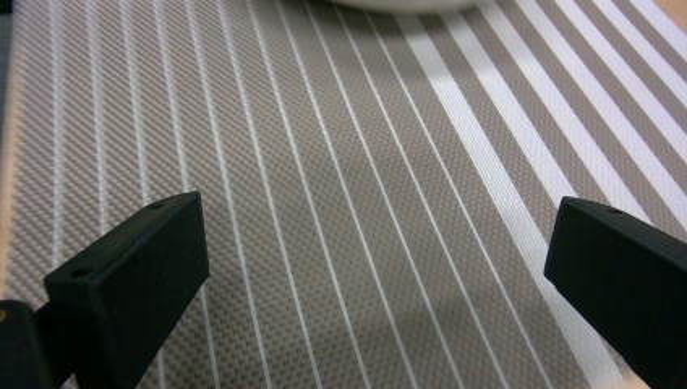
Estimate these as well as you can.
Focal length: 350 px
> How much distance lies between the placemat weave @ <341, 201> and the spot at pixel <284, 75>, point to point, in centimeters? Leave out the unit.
5.8
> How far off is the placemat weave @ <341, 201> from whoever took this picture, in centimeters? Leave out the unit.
11.8
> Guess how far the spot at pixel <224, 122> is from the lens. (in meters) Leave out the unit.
0.126
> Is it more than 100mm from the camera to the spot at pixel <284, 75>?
yes
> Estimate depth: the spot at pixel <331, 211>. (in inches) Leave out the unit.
4.6
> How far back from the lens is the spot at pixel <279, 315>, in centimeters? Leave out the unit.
10.1
